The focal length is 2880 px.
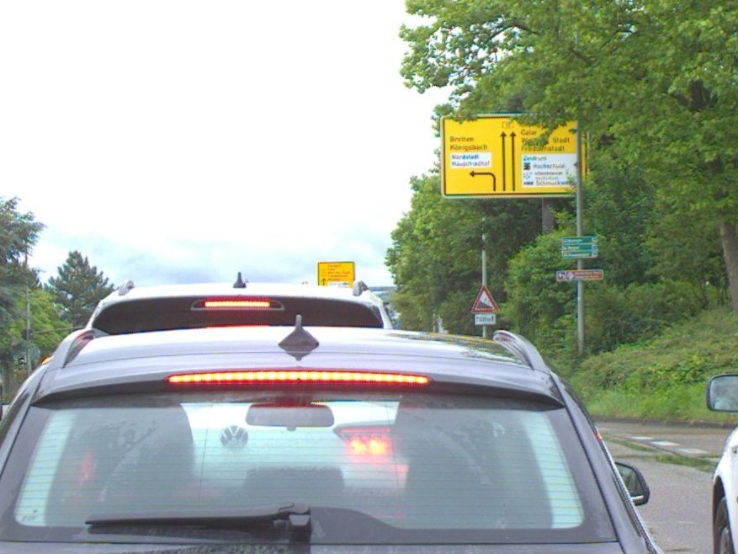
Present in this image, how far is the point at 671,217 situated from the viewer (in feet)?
214

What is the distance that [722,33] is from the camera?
53287mm

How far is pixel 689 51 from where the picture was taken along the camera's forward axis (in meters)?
55.7

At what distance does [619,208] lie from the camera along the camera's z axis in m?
65.3

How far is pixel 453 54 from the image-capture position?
59.0 m

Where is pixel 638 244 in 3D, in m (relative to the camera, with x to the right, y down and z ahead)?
(6.02, -0.72, 64.67)

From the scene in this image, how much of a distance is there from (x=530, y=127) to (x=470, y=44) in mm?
12877

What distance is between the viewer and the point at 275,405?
19.3ft

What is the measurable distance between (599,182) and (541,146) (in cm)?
165

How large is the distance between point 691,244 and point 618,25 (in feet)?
16.5

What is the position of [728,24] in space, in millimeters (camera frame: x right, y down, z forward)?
(6421, -4473, 51687)

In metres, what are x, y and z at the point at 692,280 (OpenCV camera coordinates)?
(6.97, 0.08, 62.31)

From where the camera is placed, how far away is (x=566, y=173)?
70.5 m

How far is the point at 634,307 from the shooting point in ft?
200

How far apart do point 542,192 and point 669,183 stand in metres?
5.74

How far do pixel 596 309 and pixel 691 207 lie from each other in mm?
6091

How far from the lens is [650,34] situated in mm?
57369

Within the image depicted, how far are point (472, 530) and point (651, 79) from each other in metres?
51.0
